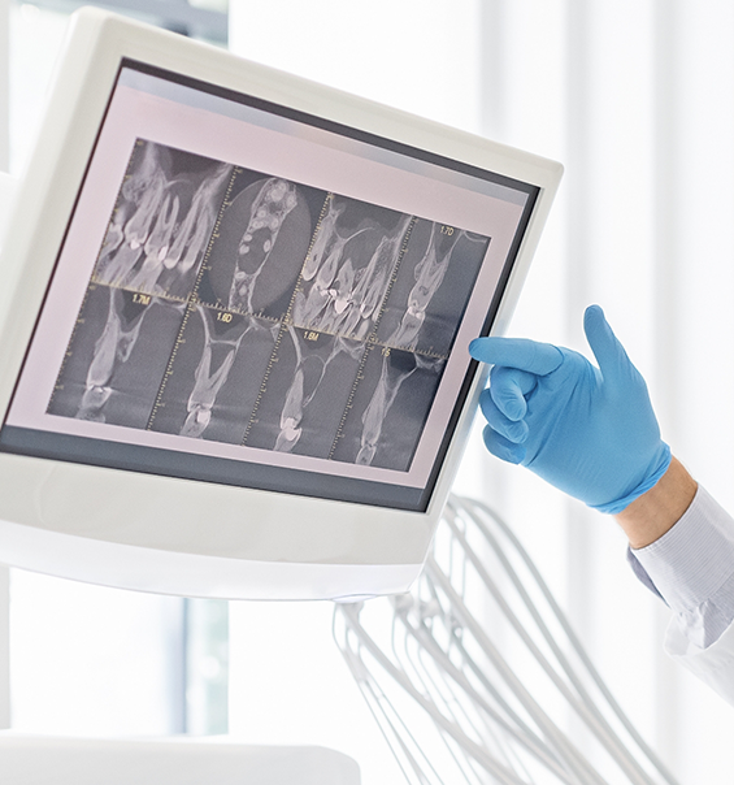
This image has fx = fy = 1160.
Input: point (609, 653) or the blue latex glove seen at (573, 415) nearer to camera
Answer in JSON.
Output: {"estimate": "blue latex glove seen at (573, 415)"}
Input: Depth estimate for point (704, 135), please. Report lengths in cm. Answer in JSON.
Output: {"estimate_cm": 112}
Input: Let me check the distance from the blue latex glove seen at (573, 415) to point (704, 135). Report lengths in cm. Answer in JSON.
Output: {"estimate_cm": 39}
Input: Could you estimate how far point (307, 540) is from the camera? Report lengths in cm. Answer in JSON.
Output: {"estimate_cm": 74}
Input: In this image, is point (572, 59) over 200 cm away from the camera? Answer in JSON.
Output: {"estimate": false}
